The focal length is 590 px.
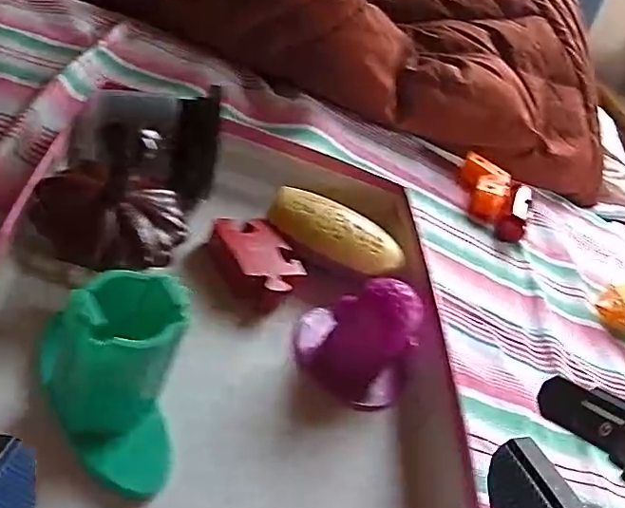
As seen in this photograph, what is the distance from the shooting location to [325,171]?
1.087 ft

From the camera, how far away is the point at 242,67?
17.36 inches

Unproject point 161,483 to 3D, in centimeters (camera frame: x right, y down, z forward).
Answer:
(-4.9, 7.6, 17.8)

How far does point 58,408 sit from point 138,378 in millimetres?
39

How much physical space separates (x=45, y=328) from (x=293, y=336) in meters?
0.108

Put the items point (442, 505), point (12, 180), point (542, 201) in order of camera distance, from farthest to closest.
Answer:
point (542, 201)
point (12, 180)
point (442, 505)

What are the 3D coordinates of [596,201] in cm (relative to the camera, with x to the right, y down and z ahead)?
(34.3, -6.4, 64.0)

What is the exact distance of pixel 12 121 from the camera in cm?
28.3

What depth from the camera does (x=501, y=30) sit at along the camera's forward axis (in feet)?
2.005

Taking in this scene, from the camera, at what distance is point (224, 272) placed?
0.264 meters

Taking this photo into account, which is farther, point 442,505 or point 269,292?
point 269,292

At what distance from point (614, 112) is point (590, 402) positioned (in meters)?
1.166

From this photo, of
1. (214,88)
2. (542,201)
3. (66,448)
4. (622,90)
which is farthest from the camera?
(622,90)

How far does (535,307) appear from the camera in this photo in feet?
1.282

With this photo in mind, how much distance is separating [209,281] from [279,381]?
0.187 feet

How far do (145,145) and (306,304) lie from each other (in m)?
0.113

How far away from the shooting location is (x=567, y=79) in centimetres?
60.4

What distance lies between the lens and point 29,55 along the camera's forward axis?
1.104ft

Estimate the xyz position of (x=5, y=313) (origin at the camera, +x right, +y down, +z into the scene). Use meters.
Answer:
(-0.116, 0.022, 0.199)

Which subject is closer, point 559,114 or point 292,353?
point 292,353

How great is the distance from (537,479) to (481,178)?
15.60 inches

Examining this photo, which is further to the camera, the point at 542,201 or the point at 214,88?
the point at 542,201

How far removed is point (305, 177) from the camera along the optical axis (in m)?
0.330
